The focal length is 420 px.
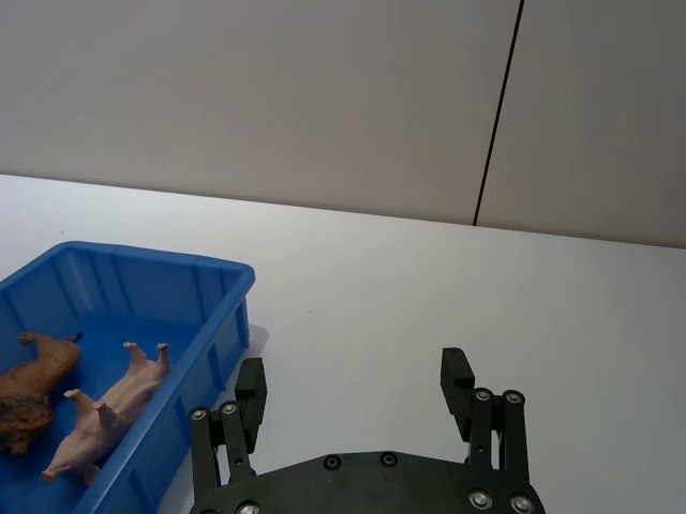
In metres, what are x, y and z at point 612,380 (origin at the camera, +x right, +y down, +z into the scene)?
(0.226, 0.103, 0.348)

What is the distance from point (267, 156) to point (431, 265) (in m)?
0.270

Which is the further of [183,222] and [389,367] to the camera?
[183,222]

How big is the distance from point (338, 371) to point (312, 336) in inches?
1.83

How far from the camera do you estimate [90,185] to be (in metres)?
0.646

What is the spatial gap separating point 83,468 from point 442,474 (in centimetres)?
24.2

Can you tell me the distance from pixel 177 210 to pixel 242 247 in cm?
14.5

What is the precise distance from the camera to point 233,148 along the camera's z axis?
58.3 centimetres

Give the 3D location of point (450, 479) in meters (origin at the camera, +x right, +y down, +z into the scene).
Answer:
(0.028, 0.057, 0.107)

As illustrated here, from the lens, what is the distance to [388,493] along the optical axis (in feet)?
0.340

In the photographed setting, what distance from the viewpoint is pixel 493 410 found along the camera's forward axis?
145 millimetres

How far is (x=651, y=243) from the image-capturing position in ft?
1.785

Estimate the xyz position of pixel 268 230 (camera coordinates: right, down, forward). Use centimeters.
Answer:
(-9.3, -3.4, 54.0)

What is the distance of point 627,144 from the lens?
486mm

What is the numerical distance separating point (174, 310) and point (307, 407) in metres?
0.152

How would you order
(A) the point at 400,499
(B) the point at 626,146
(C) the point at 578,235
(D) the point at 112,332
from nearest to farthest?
(A) the point at 400,499 < (D) the point at 112,332 < (B) the point at 626,146 < (C) the point at 578,235

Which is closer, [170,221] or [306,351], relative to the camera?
[306,351]

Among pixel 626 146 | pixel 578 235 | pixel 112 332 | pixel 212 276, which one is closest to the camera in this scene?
pixel 212 276

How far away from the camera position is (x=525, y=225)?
564mm

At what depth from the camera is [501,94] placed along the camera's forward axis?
48.9 cm

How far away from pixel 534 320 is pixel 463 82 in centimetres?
27.9

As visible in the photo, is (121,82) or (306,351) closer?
(306,351)

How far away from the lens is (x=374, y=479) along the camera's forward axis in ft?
0.352
